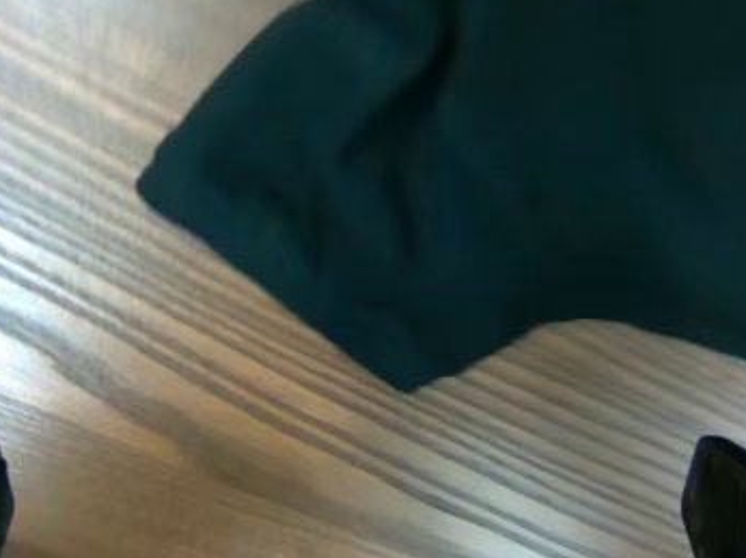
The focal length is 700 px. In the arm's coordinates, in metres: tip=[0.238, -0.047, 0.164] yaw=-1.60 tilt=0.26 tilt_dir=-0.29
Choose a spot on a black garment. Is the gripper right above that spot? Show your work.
Black garment: pixel (641, 95)
Where the gripper would land: (318, 222)
Offset right in the picture ~ 0.123 m
Offset up in the picture ~ 0.048 m
Picture right, in the arm's axes = (cos(yaw), sin(yaw)) = (cos(-1.60), sin(-1.60)) = (-0.029, -1.000)
Picture up, in the arm's axes = (-sin(yaw), cos(yaw)) = (1.000, -0.029)
Move = offset right * picture right + offset up * picture up = 0.123 * (-0.029, -1.000) + 0.048 * (1.000, -0.029) = (0.044, -0.124) m
Goal = tip + move = (0.238, -0.047) + (0.044, -0.124) = (0.282, -0.171) m
Distance to move = sqrt(0.044**2 + (-0.124)**2) = 0.132 m
Lined up (within 0.02 m)? 0.132 >= 0.02, so no
